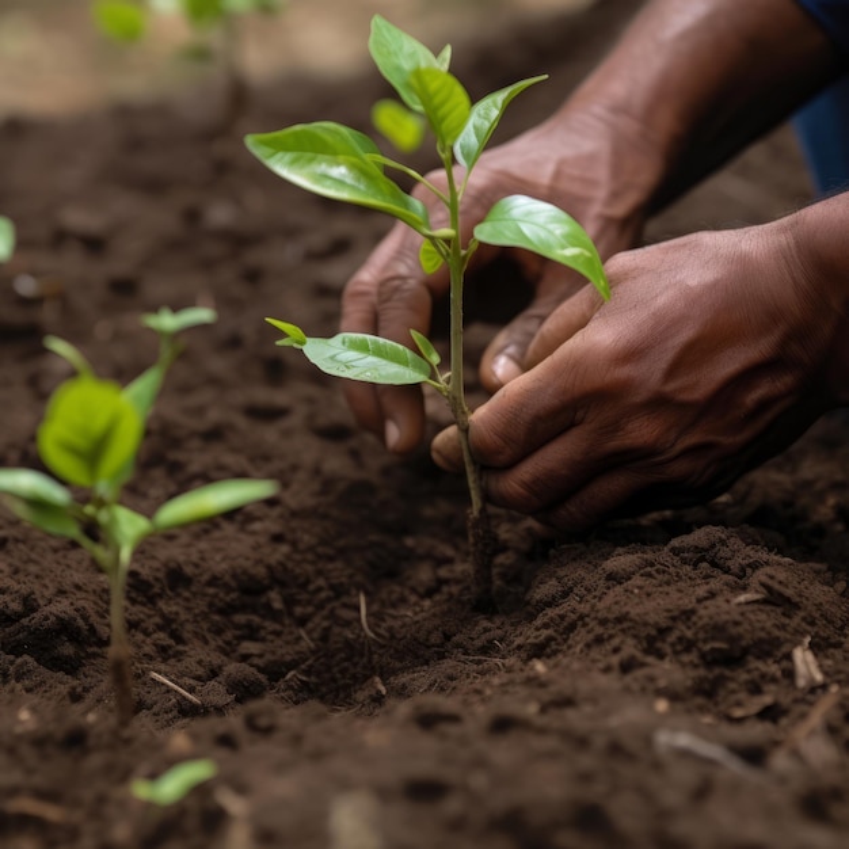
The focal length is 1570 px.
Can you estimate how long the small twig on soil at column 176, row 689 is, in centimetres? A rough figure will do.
2 centimetres
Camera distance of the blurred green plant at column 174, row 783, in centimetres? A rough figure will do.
46 centimetres
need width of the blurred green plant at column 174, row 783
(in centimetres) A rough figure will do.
1 centimetre
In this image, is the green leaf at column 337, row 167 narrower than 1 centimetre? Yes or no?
No
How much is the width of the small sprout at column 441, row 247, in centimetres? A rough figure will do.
11 centimetres
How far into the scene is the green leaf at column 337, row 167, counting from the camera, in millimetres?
549 millimetres
